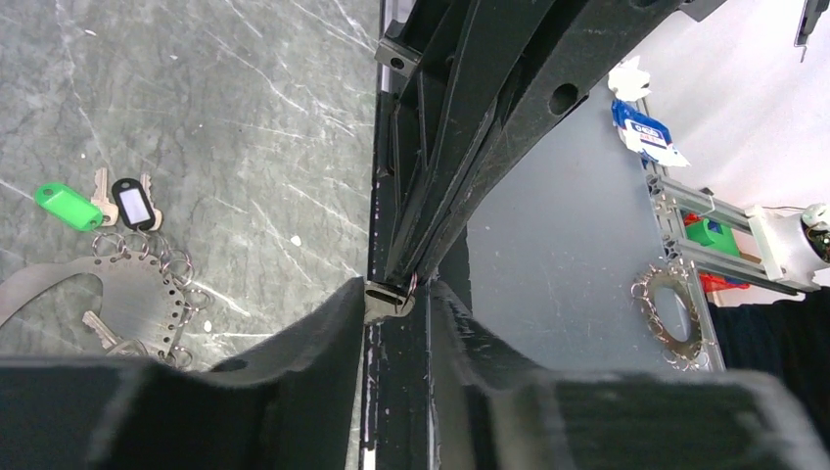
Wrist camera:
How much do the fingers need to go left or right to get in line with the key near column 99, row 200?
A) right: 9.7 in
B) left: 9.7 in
B
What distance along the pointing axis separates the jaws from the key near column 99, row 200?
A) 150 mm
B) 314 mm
A
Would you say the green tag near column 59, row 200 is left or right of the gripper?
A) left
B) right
A
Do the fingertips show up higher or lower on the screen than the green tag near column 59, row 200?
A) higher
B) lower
B
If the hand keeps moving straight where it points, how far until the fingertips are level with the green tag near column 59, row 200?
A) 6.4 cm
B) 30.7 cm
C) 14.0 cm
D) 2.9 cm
C
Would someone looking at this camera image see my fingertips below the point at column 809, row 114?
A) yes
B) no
A
